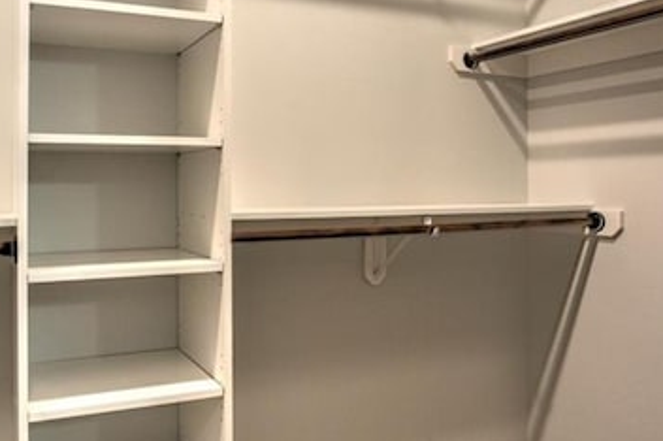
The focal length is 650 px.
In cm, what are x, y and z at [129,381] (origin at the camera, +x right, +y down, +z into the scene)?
(-47, 38, 147)

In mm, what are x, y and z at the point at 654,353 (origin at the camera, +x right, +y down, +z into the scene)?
(971, 407, 2074)

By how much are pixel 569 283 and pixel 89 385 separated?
1660mm

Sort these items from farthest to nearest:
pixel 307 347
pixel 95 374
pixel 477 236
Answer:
1. pixel 477 236
2. pixel 307 347
3. pixel 95 374

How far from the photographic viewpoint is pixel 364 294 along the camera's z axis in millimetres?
2136

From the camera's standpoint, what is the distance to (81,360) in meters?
1.63

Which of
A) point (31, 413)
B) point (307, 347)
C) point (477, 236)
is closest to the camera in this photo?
point (31, 413)

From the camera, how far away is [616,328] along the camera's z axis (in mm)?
2189

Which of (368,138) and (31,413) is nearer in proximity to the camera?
(31,413)

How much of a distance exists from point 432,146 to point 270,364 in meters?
0.92

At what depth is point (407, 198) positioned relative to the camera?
86.9 inches

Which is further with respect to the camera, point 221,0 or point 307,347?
point 307,347

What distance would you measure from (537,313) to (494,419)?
42 centimetres

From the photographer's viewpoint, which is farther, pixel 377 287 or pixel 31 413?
pixel 377 287

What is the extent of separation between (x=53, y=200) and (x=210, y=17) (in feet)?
2.04

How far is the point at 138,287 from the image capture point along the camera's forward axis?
68.0 inches

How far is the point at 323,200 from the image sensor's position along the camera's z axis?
2.03 metres

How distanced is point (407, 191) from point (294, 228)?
24.8 inches

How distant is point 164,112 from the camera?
5.80 ft

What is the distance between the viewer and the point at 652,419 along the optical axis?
2.08 m

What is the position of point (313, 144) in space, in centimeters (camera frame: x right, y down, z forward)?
(-6, -23, 202)

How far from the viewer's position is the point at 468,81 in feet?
7.68

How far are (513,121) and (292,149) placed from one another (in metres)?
0.92
